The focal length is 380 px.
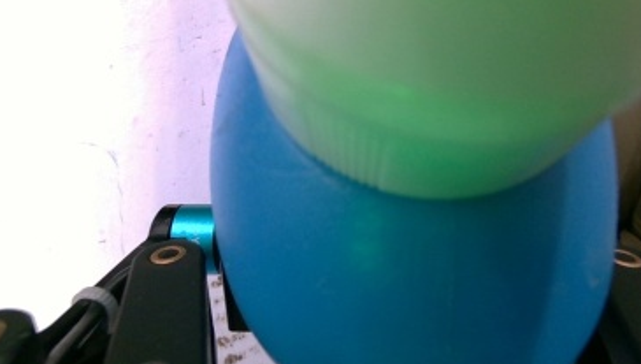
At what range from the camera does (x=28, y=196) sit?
10.26 inches

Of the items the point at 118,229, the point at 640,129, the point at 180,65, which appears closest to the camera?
the point at 118,229

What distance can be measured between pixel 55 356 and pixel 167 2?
0.315 meters

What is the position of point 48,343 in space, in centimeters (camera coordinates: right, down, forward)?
(-4.6, 2.8, 6.6)

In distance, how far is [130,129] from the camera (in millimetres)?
273

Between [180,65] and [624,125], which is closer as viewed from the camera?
[180,65]

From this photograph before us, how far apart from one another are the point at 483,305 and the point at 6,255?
29.3 centimetres

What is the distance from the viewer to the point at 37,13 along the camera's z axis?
0.320 meters

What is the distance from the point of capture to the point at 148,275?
2.93 inches

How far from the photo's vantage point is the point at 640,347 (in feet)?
0.177

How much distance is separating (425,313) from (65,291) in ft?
0.820

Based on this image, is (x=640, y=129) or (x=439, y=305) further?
(x=640, y=129)

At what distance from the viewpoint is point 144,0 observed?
1.037ft

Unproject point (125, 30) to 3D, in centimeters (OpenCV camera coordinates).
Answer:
(-15.5, -12.1, 30.6)

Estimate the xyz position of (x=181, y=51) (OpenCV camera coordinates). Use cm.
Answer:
(-10.6, -10.0, 29.4)

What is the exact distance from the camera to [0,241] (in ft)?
0.820

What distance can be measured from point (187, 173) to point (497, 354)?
23.4cm

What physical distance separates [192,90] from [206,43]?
0.142 feet

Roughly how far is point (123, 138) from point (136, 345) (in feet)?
0.809

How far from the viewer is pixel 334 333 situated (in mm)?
61

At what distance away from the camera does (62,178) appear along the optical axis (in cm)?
26.4

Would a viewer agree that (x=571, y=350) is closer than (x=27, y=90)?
Yes

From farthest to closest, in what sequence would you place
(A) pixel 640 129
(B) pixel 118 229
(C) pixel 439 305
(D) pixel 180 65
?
(A) pixel 640 129
(D) pixel 180 65
(B) pixel 118 229
(C) pixel 439 305
